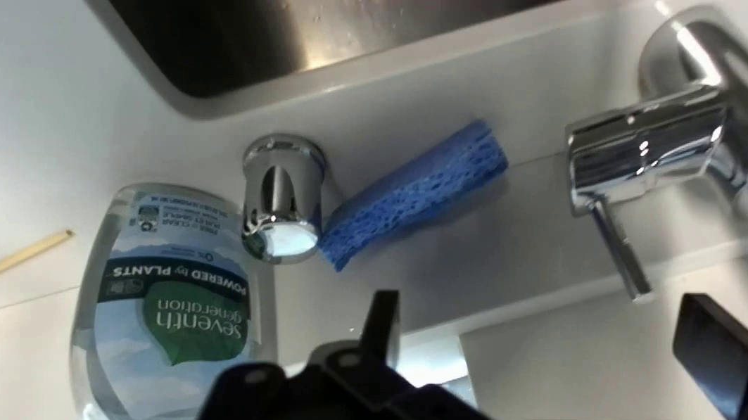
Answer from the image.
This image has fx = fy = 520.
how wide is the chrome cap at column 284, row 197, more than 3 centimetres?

Yes

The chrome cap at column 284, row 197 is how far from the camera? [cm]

27.4 centimetres

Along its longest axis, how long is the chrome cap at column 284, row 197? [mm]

73 millimetres

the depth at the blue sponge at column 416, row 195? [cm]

26.8 centimetres

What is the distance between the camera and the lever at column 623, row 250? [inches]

9.6 inches

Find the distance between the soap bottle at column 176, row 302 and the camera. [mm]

259 millimetres

